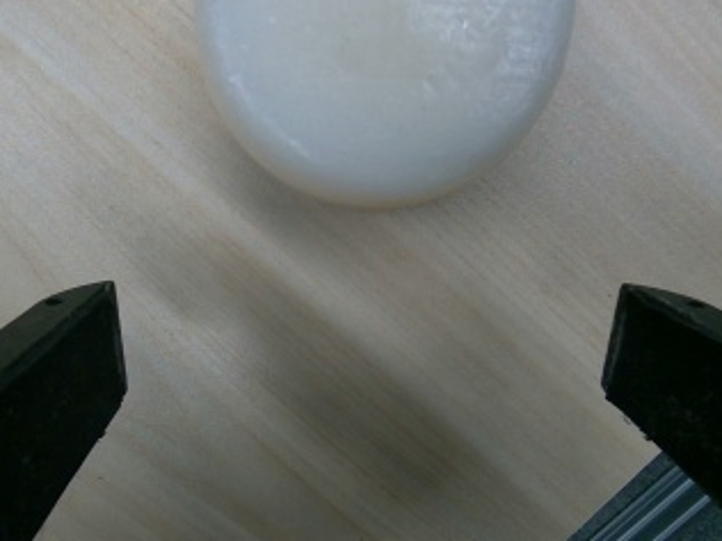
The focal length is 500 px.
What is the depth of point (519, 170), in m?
0.121
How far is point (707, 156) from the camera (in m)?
0.119
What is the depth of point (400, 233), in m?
0.125
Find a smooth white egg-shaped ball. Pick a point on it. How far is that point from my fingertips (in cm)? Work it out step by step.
Where the fingertips would meet: at (358, 295), depth ≈ 11.2 cm
Smooth white egg-shaped ball: at (382, 90), depth ≈ 8.1 cm
Forward = object depth - fingertip depth = 8.1 - 11.2 = -3.1 cm
Right of the fingertips ≈ 0.2 cm
Down from the fingertips ≈ -3.5 cm
Total distance = sqrt(forward^2 + right^2 + down^2) = sqrt((-3.1)^2 + 0.2^2 + (-3.5)^2) = 4.7 cm
